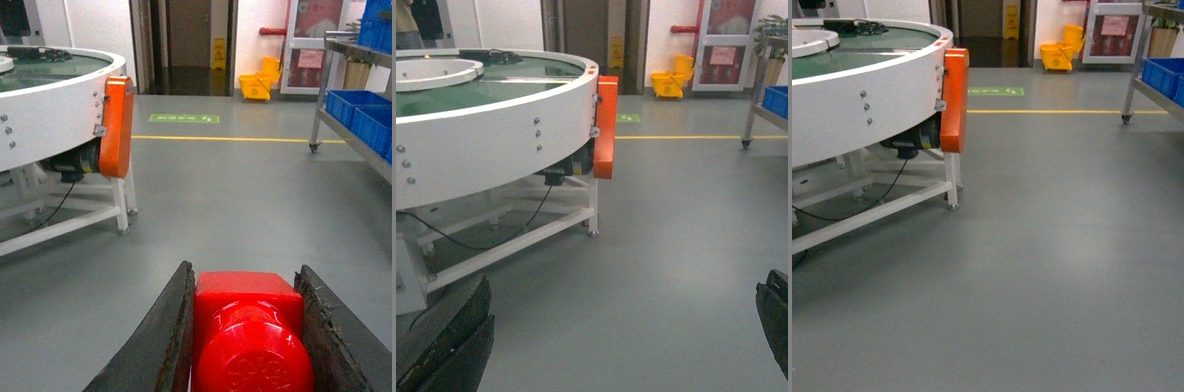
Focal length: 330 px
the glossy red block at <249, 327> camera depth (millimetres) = 76
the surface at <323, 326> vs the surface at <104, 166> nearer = surface at <323, 326>
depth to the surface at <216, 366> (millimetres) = 71
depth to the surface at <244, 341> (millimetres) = 72
